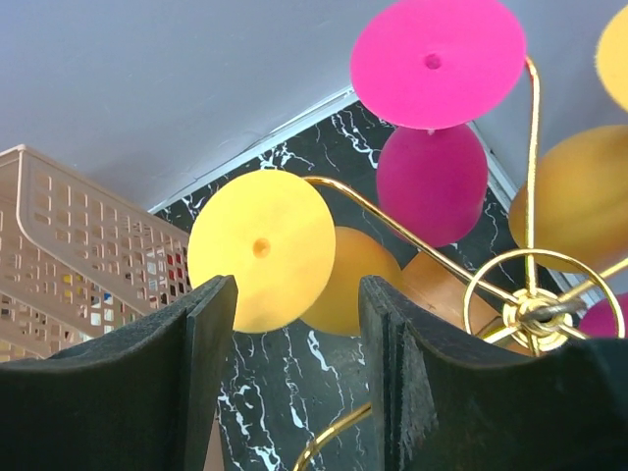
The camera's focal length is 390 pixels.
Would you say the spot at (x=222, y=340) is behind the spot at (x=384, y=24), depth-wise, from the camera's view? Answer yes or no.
no
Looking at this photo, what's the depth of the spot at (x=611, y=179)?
202 millimetres
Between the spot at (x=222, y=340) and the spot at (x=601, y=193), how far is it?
209 millimetres
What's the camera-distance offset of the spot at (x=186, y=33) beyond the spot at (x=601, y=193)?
217 millimetres
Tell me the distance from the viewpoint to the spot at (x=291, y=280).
167 millimetres
